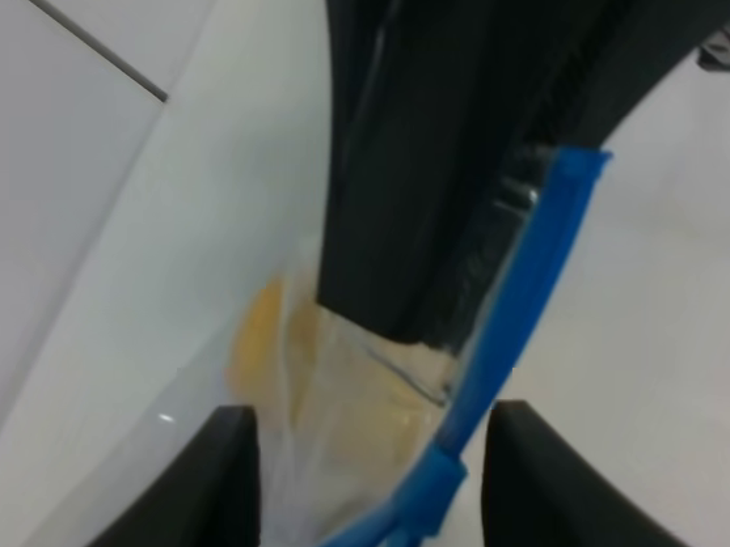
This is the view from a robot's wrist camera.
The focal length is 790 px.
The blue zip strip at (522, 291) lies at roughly 97 mm from the camera.
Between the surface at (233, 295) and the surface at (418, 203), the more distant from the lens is the surface at (233, 295).
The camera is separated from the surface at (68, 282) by 527 mm.
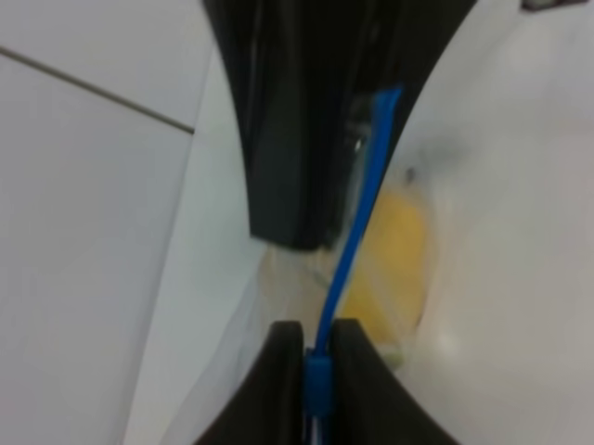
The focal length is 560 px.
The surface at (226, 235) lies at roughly 475 mm from the camera.
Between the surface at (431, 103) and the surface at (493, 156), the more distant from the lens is the surface at (431, 103).
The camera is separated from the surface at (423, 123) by 322 mm.
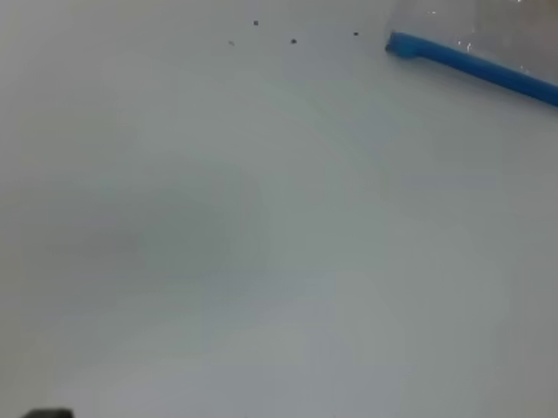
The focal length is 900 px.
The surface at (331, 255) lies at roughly 346 mm from the camera.
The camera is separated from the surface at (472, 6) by 383 mm.
